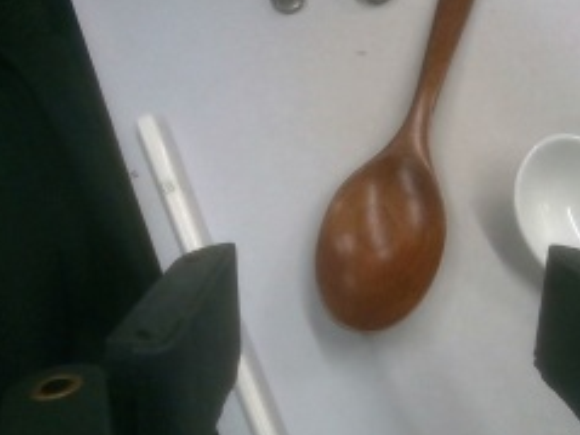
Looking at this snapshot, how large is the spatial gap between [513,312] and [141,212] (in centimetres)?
13.7

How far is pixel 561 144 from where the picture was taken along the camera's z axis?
0.170 meters

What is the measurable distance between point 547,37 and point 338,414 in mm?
171

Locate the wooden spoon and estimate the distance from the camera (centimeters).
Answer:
[387,224], 16.8 centimeters

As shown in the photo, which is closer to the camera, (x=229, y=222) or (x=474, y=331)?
(x=474, y=331)

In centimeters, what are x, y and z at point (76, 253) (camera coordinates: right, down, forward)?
(-8.7, 1.5, 22.5)

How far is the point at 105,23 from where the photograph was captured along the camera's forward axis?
0.752ft

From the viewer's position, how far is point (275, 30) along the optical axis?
0.222 metres

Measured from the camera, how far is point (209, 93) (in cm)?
21.4

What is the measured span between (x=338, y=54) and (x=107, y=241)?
121mm

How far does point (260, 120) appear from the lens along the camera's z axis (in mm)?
207

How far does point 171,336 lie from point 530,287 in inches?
5.68

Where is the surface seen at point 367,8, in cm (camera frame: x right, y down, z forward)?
(3.3, -8.7, 22.3)

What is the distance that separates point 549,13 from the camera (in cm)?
21.6

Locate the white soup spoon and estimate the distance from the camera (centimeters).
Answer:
(566,202), 17.1 centimeters

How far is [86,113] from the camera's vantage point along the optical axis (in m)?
0.236

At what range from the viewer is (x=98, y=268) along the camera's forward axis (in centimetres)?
22.3

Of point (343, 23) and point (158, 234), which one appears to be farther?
point (343, 23)

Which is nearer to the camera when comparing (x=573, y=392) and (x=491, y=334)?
(x=573, y=392)
